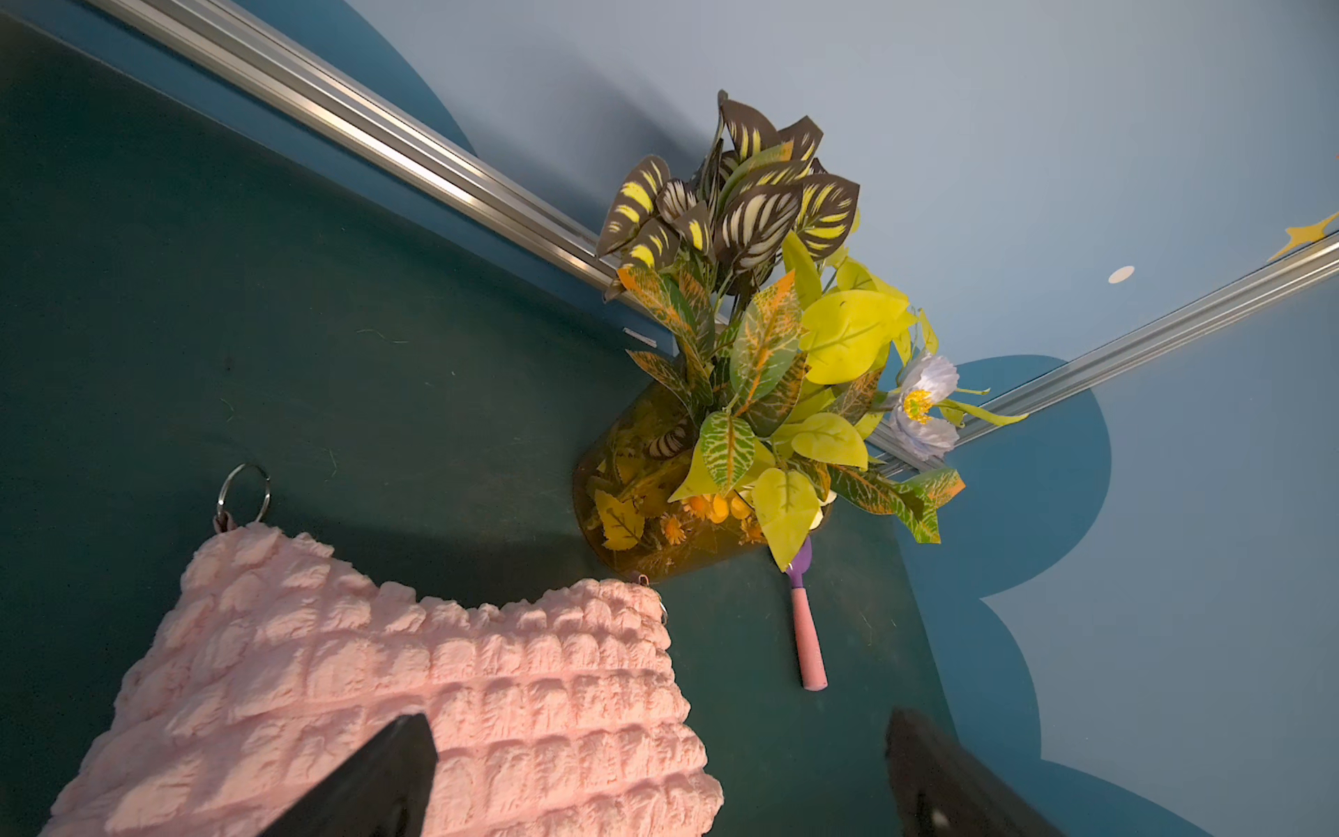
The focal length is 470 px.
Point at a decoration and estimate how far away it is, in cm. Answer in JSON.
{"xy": [713, 472], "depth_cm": 21.7}
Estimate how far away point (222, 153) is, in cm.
33.5
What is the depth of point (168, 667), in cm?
18.6
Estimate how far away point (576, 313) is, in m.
0.503
